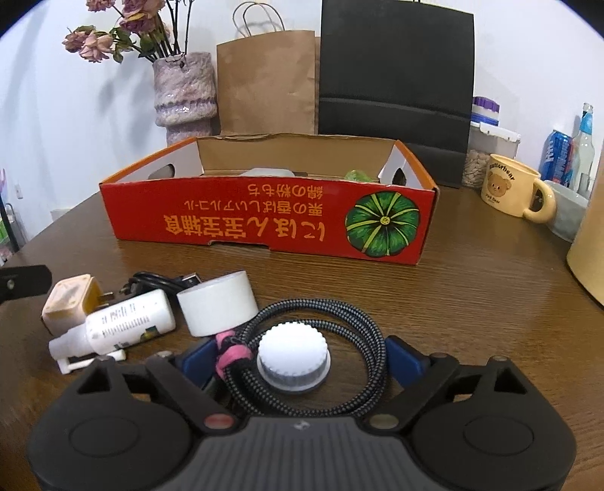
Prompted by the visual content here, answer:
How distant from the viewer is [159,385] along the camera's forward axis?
0.07 m

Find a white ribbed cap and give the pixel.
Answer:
[293, 359]

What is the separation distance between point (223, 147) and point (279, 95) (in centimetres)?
14.7

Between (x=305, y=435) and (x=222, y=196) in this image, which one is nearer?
(x=305, y=435)

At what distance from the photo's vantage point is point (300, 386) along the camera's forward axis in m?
0.12

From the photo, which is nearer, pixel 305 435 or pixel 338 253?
pixel 305 435

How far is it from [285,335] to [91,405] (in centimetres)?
9.7

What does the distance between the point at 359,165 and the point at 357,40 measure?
0.710ft

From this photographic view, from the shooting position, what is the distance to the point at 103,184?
230 mm

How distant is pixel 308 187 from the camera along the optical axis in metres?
0.20

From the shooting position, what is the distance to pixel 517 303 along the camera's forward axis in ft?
0.62

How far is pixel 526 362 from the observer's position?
142 mm

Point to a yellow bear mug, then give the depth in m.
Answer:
(510, 185), 0.320 m

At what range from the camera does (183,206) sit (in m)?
0.23

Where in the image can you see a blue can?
(555, 155)

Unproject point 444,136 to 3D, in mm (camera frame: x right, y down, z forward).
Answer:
(229, -221, 375)

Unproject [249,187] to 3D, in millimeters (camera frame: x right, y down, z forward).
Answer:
(-42, -67, 210)

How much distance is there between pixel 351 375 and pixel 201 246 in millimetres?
188

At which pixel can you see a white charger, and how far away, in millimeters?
(67, 304), 141 millimeters

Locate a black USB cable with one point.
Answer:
(162, 281)

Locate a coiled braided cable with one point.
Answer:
(362,329)

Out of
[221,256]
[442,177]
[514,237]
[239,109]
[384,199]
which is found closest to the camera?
[384,199]

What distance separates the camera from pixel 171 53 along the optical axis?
0.39m
